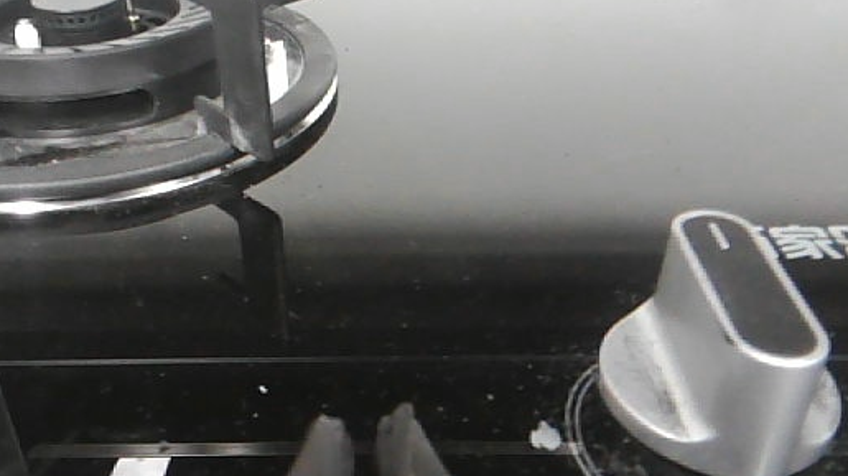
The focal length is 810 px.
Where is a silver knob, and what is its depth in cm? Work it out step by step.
Pixel: (717, 379)
Endpoints: (676, 459), (786, 274)
Span in the image = √((786 − 676)² + (459 − 274)²) = 215 px
Actual span ≈ 4.1 cm
Distance from the camera = focal length × actual span / span in the image = 810 × 4.1 / 215 = 15.4 cm
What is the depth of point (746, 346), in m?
0.133
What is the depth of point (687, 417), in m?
0.155
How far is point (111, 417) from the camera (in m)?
0.184
